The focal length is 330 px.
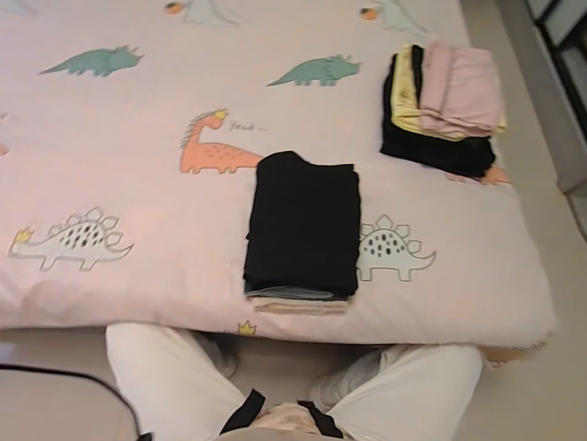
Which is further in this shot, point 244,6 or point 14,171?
point 244,6

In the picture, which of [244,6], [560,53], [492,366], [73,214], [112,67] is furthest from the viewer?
[560,53]

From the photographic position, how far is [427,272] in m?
0.665

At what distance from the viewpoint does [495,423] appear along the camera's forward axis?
28.54 inches

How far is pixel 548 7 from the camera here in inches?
53.76

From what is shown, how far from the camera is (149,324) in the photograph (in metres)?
0.621

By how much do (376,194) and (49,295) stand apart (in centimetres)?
68.6

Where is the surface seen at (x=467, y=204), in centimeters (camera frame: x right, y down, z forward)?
(39.9, -3.8, 74.9)

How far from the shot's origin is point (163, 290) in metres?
0.607

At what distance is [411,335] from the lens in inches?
25.72

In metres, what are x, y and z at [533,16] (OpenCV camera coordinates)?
(1.056, -0.899, 1.422)

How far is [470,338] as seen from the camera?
2.144 feet

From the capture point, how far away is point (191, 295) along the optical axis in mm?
614

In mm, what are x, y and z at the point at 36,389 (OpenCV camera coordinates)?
(-337, 221, 430)

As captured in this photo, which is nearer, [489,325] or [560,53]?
[489,325]

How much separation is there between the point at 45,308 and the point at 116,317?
0.449 ft

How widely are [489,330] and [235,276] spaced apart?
0.514 m

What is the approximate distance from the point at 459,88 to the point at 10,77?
1.090 m

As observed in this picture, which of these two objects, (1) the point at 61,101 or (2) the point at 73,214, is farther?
(1) the point at 61,101

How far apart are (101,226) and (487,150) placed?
0.862 metres

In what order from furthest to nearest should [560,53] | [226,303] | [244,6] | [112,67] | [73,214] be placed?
1. [560,53]
2. [244,6]
3. [112,67]
4. [73,214]
5. [226,303]

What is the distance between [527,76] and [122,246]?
6.688ft

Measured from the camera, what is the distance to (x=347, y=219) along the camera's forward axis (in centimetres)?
63.3
